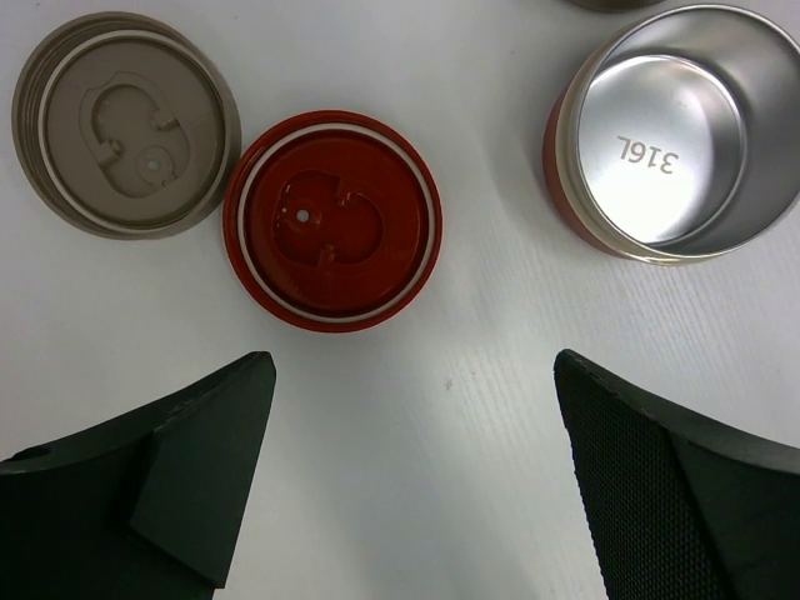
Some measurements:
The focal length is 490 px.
Comparing distances from the fingertips to the grey lid at (129, 134) and to the red lid at (331, 219), the shorter one belongs to the red lid.
